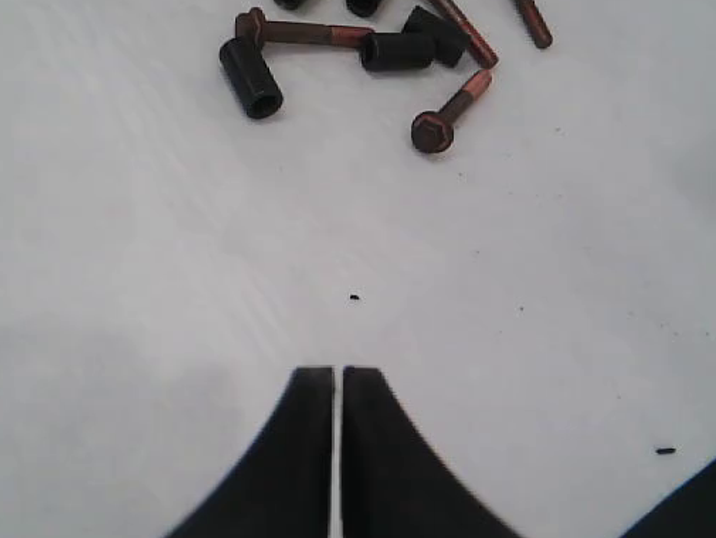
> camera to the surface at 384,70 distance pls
0.356 m.
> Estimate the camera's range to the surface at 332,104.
0.337 m.
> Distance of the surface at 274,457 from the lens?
0.087 m.
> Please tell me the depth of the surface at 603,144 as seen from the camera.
0.387 m.
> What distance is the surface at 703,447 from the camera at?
0.297 m.
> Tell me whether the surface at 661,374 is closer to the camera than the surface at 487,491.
No.
